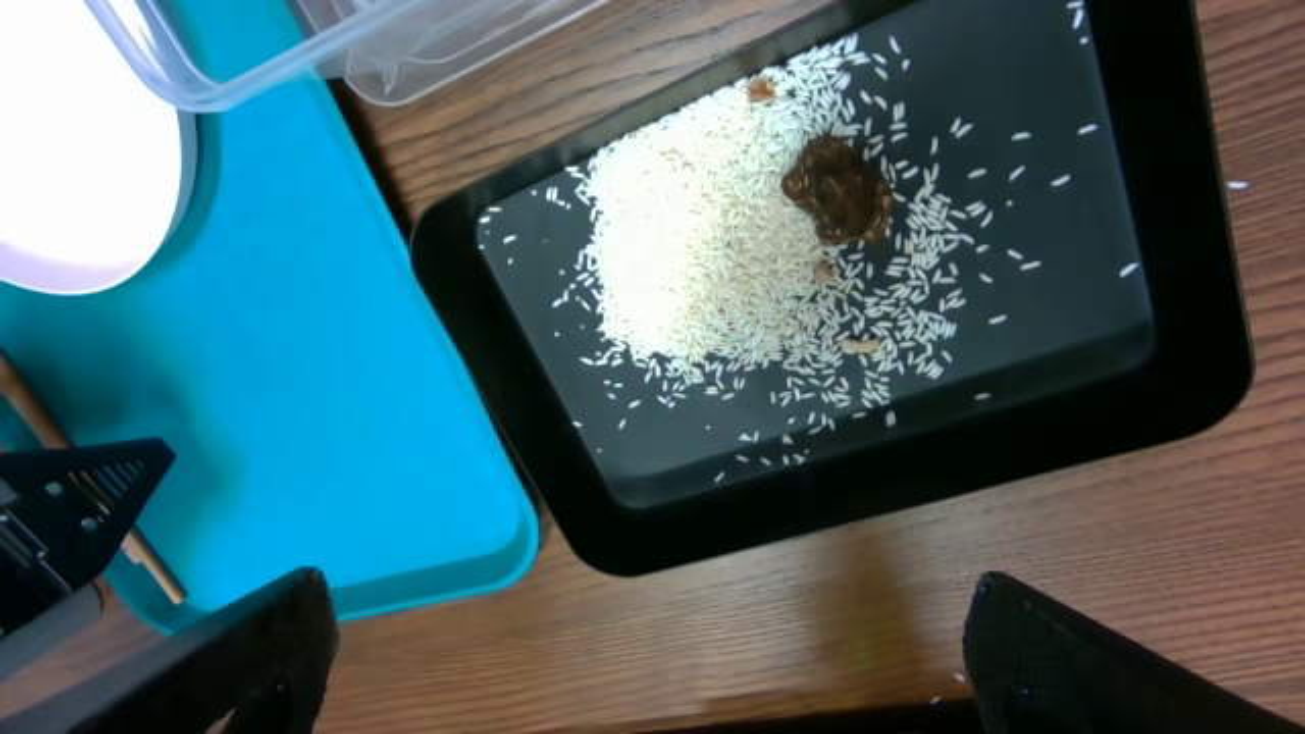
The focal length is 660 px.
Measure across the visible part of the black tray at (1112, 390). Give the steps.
Physical size ~ 28.4 cm
Opposite edges: (466, 356), (1218, 170)
Size in pixels = sqrt((1218 - 466)**2 + (356 - 170)**2) = 775 px
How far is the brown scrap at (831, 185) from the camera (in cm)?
25.6
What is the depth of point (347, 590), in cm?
40.0
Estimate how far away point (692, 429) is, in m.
0.314
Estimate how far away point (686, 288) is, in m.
0.286
